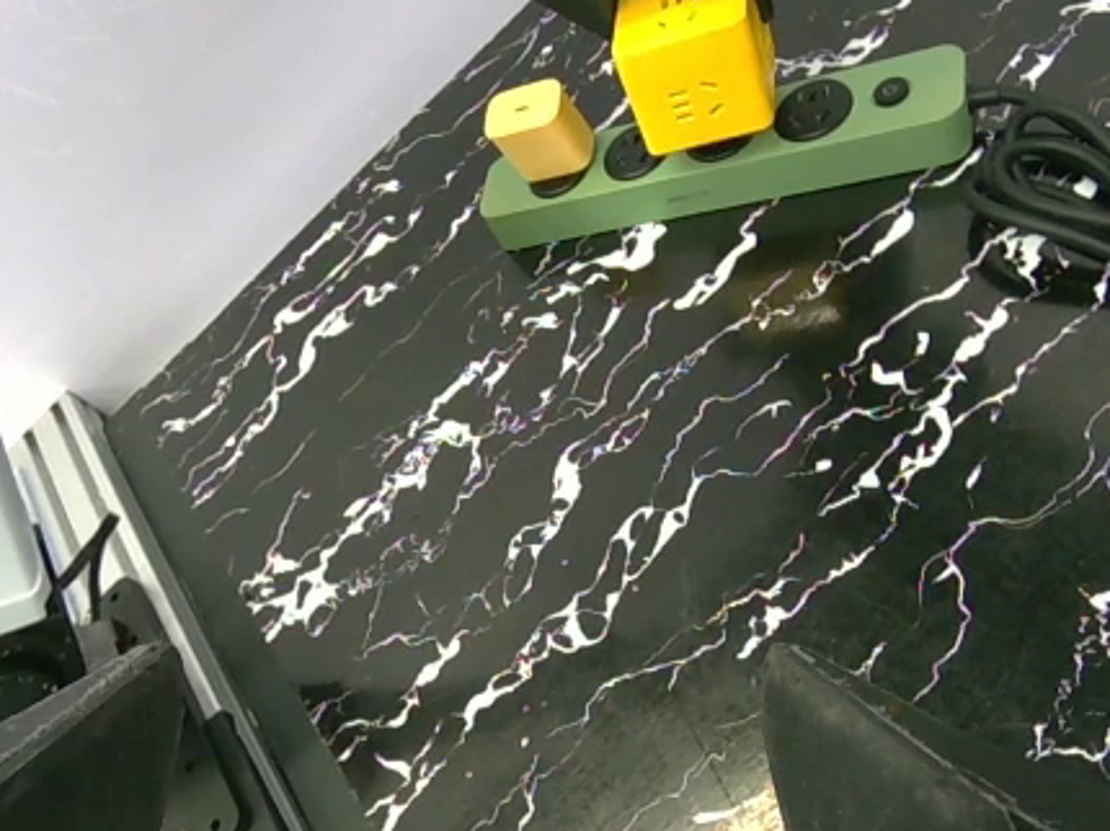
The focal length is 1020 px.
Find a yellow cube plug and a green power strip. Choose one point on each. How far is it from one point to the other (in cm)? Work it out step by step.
Yellow cube plug: at (690, 32), depth ≈ 42.6 cm
Green power strip: at (909, 122), depth ≈ 44.7 cm
Gap across the image ≈ 10.6 cm
Depth gap = 44.7 − 42.6 = 2.1 cm
Total distance = √(gap across the image² + depth gap²) = √(10.6² + 2.1²) = 10.8 cm
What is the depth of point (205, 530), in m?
0.612
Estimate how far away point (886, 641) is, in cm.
38.7
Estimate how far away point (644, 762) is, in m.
0.415
